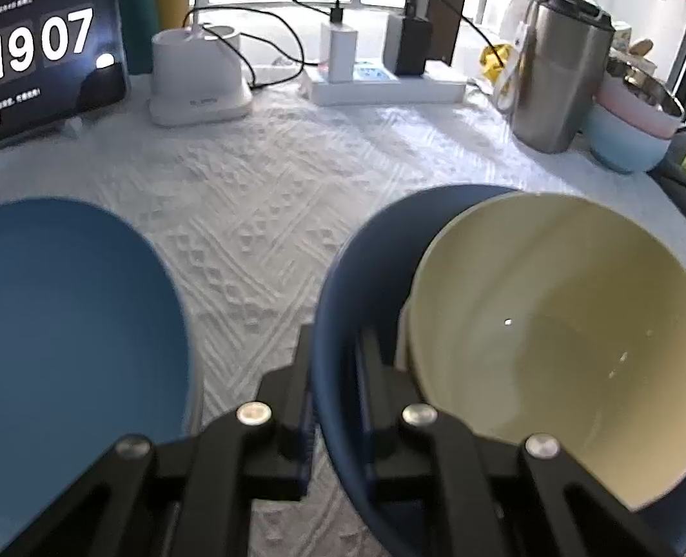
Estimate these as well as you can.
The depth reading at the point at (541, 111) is 33.2 cm.
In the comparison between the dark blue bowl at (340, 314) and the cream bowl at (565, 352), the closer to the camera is the dark blue bowl.
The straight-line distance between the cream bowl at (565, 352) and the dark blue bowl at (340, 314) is 10.8 cm.
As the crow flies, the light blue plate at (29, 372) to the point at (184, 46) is 30.7 cm.
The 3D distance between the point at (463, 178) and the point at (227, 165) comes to 19.1 cm.
